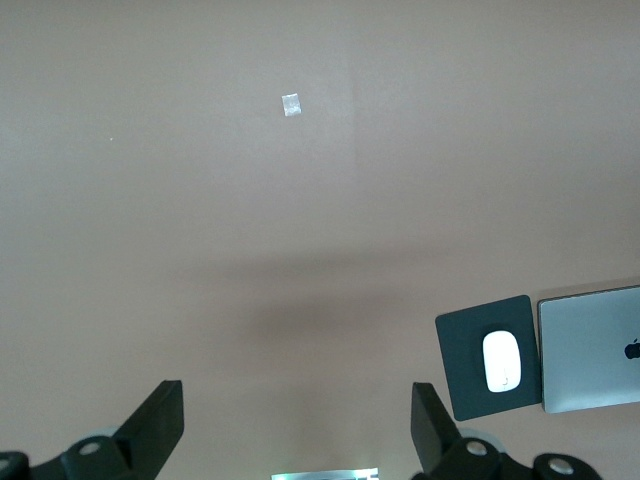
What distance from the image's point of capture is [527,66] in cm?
57.3

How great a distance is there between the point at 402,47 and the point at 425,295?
15.18 inches

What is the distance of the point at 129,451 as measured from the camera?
11.3 cm

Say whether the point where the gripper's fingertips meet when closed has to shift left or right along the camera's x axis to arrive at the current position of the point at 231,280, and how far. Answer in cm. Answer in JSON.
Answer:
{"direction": "left", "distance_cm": 13.9}

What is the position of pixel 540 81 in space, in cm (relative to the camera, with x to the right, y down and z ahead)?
(32.7, -24.5, 57.8)

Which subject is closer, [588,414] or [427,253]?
[427,253]

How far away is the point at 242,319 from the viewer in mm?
646

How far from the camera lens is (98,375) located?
664 mm

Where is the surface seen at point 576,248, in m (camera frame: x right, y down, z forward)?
(0.414, 0.007, 0.628)

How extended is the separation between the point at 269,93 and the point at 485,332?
0.52 metres

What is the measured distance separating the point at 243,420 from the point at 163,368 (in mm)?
167

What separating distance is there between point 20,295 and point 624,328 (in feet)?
3.32

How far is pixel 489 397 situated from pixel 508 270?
0.754 feet

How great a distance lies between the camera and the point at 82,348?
654 mm

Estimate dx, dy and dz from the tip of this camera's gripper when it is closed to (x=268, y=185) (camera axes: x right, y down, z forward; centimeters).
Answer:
(-7.5, -15.4, 44.1)

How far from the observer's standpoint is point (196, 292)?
0.64 meters

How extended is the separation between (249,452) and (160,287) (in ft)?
1.11

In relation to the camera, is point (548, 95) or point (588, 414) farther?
point (588, 414)

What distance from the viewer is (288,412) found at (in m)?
0.68

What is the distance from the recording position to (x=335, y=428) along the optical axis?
0.69 metres

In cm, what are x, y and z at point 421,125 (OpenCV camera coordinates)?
(15.0, -18.1, 58.9)

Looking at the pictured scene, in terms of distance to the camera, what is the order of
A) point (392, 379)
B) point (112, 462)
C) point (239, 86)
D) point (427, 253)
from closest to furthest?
point (112, 462)
point (239, 86)
point (427, 253)
point (392, 379)

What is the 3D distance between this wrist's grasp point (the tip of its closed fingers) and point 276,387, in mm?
545

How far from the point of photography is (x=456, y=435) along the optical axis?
0.12 metres

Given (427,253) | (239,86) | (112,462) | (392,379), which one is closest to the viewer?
(112,462)

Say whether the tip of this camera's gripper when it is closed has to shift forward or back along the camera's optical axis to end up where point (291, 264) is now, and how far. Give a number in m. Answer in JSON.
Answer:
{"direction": "forward", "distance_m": 0.465}

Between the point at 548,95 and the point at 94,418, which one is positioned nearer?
the point at 548,95
